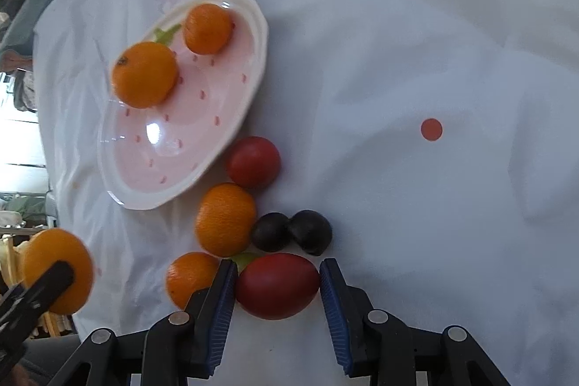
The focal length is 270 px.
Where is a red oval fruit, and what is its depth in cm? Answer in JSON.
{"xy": [278, 283], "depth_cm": 10.5}
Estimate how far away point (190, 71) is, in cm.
21.4
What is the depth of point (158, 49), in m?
0.188
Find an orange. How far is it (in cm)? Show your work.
Location: (227, 214)
Edge pixels: (216, 255), (235, 184)
Span in pixels = √((235 - 216)² + (255 - 184)²) = 73 px
True span ≈ 4.3 cm
Distance = focal length · true span / span in pixels = 270 · 4.3 / 73 = 15.9 cm
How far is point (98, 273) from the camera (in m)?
0.242
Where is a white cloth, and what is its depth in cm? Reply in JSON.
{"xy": [503, 228], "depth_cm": 8.7}
